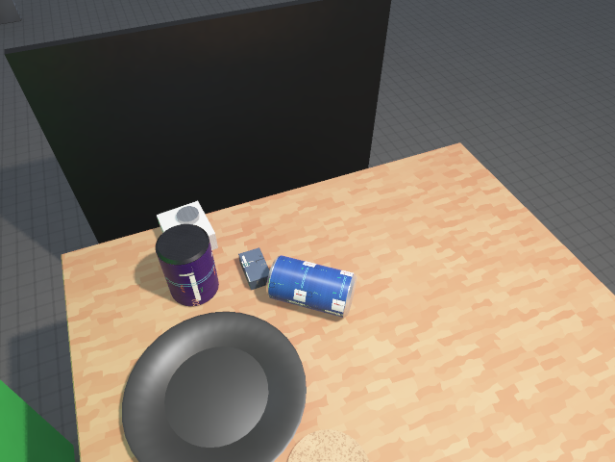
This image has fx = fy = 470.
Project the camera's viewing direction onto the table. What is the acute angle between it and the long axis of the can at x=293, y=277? 74 deg
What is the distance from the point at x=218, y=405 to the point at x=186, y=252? 20.4 cm
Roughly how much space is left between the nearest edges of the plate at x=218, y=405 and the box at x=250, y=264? 5.0 cm
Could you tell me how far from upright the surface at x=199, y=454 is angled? 71 deg
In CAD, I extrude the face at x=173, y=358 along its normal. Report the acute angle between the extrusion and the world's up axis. 18 deg
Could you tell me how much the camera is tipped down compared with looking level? 48 deg
